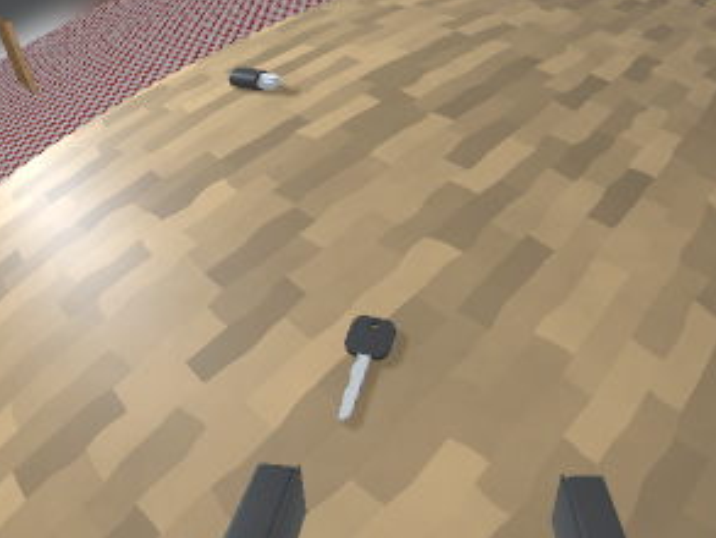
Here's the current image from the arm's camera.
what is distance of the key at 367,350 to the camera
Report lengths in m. 0.233
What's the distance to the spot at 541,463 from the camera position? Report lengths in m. 0.192
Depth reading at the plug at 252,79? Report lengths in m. 0.400
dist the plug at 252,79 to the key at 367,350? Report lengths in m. 0.263
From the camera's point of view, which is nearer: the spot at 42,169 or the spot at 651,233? spot at 651,233
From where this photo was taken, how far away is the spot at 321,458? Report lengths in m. 0.205
